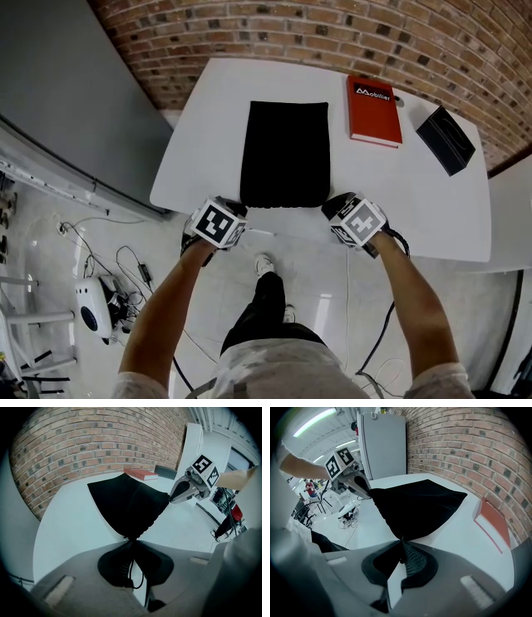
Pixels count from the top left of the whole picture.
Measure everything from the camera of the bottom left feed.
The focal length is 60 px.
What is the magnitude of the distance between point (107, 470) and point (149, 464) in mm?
508

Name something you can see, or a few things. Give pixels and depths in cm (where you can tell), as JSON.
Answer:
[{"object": "thin black drawstring", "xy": [142, 580]}, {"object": "black bag", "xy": [126, 503], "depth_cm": 18.3}]

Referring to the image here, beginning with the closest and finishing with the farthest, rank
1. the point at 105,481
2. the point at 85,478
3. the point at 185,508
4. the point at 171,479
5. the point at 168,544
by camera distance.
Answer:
the point at 168,544, the point at 185,508, the point at 105,481, the point at 85,478, the point at 171,479

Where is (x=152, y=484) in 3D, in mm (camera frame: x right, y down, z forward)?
(122, -157, 341)

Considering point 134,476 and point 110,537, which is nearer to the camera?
point 110,537

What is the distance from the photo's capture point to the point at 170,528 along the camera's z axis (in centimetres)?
13.9

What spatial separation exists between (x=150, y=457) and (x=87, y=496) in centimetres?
78.6

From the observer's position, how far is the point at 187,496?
162 mm

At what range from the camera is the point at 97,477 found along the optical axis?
15.38 inches

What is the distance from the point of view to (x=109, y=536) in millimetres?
117

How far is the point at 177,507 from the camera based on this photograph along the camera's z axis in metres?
0.204

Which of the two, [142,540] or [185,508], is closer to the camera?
[142,540]

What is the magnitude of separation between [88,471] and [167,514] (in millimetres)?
586

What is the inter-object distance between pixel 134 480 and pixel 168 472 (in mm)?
424

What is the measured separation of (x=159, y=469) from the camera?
0.485 m

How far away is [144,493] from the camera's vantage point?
0.228 m

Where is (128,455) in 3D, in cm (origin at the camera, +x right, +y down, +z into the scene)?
(-3.3, -50.8, 45.8)
